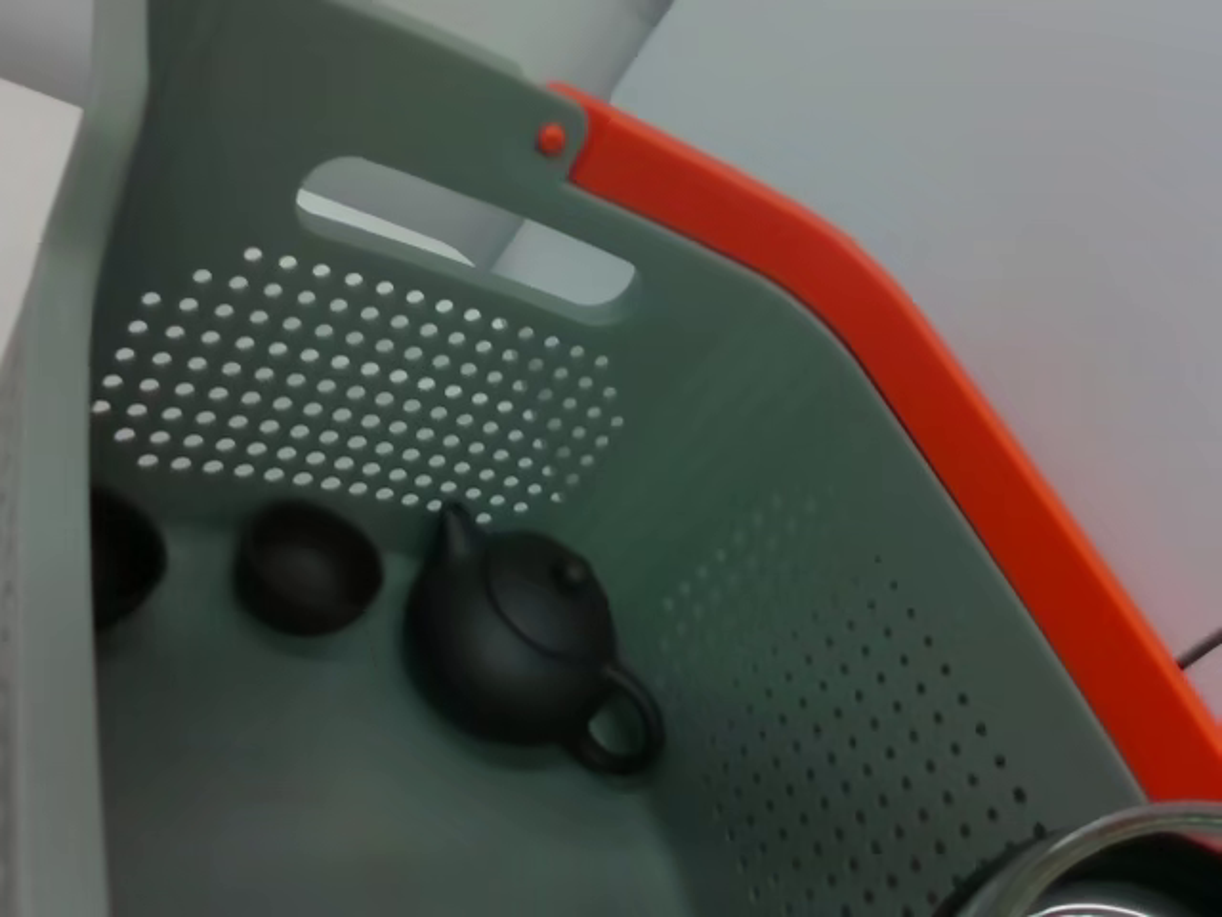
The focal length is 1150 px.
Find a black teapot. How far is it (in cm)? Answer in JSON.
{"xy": [516, 652], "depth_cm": 36.6}
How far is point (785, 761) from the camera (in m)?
0.37
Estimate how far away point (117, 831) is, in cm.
29.6
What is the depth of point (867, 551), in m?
0.36
